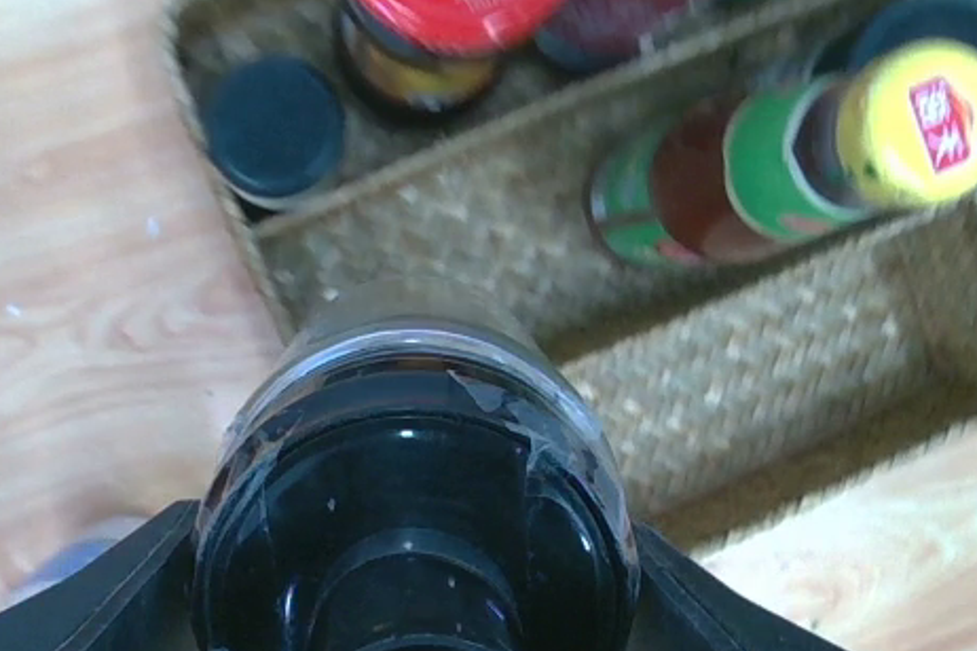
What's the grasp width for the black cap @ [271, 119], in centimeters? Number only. 4.0
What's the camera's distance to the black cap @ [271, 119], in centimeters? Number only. 25.9
